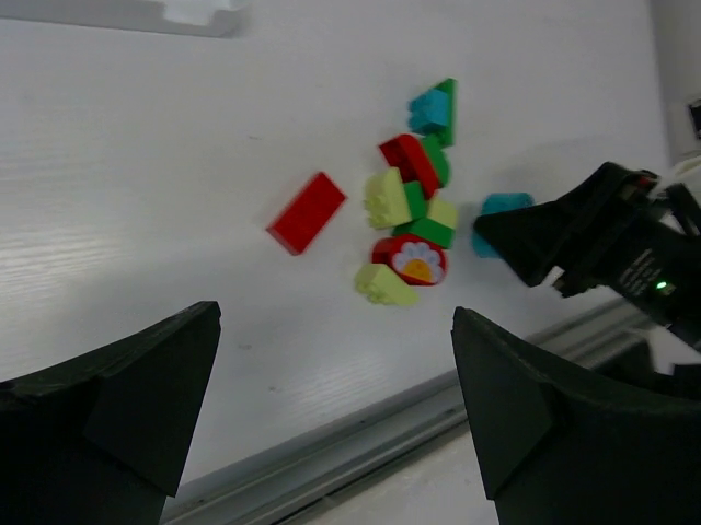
Operator: Keeping the gripper fixed, which way in the image must the yellow-green lego at pixel (378, 283) be moved to line up with it: left or right? Format: JSON
Robot: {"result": "left"}
Operator: How should the teal-blue lego at pixel (429, 109) be displaced, using the camera's left/right, up/down and forward/back directions, so that it sits where the yellow-green lego at pixel (378, 283) is? (Unit: inches) Use signs: + is right and down and forward. Format: JSON
Robot: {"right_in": -1.9, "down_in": 6.1, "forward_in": -1.4}
